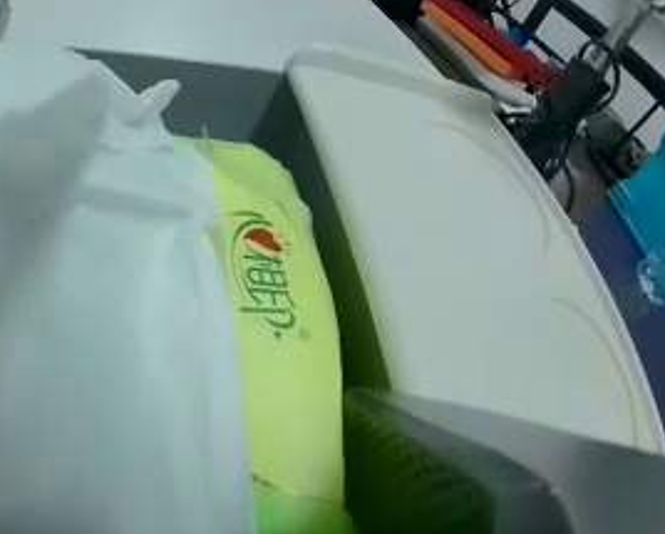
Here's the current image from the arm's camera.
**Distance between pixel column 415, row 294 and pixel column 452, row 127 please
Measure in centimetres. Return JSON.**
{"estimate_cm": 12.0}

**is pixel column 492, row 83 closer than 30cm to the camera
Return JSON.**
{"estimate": false}

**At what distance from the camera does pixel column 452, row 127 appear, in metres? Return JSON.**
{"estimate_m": 0.207}

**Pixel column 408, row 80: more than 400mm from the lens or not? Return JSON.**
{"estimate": false}

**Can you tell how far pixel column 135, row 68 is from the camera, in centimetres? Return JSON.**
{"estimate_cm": 14.2}

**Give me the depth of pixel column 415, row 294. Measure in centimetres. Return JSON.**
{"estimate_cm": 13.0}

